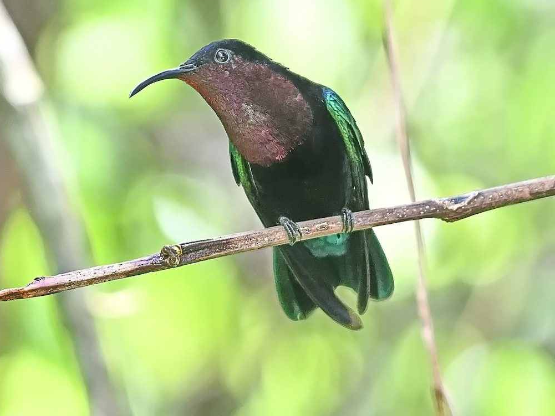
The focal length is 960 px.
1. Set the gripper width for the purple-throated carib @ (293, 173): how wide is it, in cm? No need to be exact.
4
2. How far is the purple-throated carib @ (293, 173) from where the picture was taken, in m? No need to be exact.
0.29
